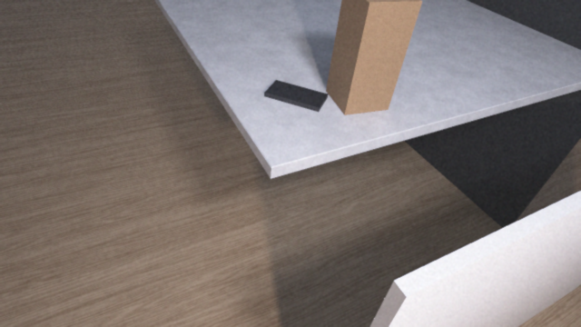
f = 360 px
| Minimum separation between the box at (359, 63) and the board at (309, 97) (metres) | 0.008 |
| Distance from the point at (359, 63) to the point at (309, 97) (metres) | 0.148 |
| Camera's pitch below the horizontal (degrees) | 41 |
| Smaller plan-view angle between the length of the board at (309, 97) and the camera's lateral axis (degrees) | 21 |
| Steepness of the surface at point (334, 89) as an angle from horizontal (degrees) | 90 |
